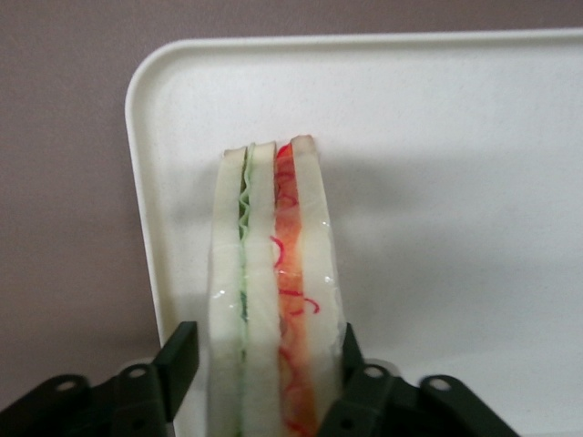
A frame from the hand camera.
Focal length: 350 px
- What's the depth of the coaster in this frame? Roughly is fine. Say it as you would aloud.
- not found
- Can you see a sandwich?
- yep
